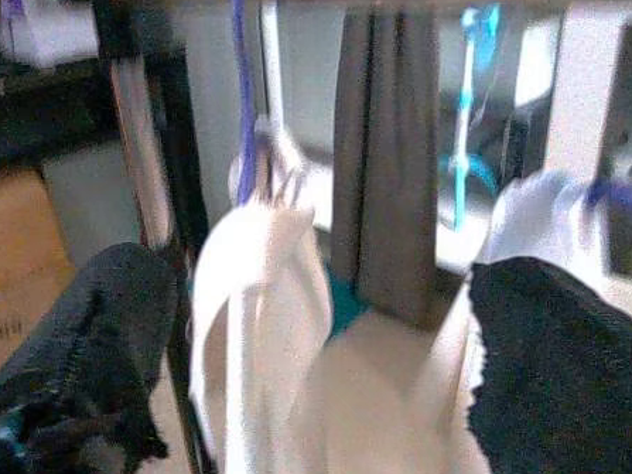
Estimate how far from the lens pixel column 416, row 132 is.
107.4 centimeters
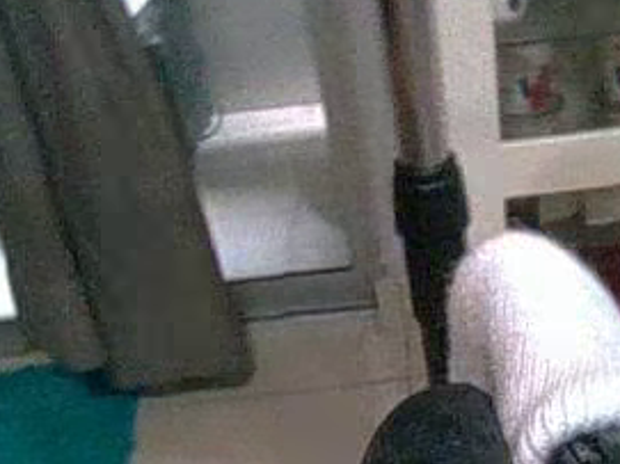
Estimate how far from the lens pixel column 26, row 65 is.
112.1 centimeters
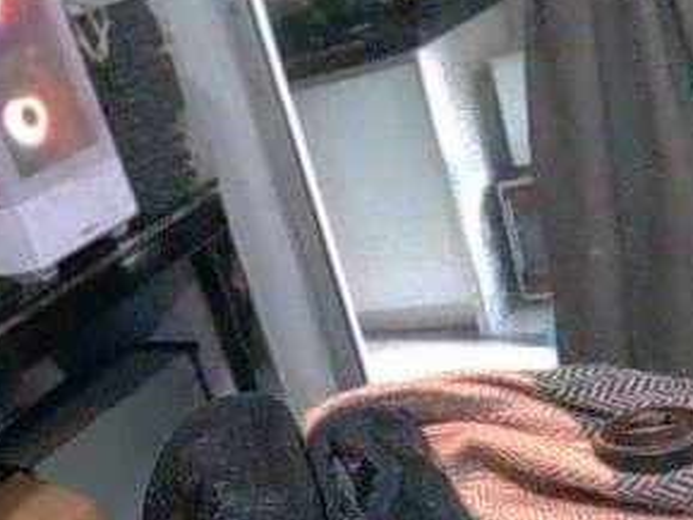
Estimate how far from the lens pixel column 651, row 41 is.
111.6 centimeters
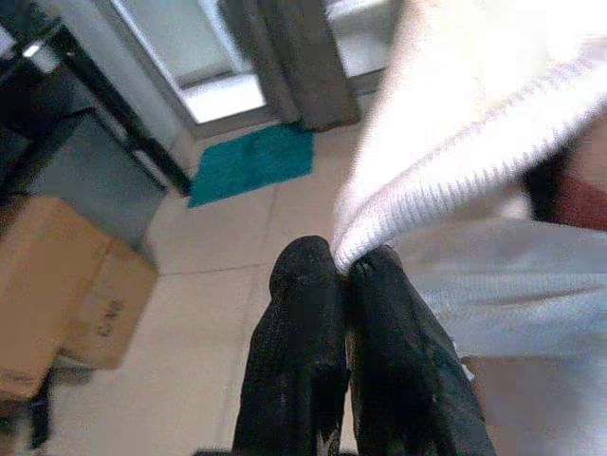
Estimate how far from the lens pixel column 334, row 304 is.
6.8 centimeters
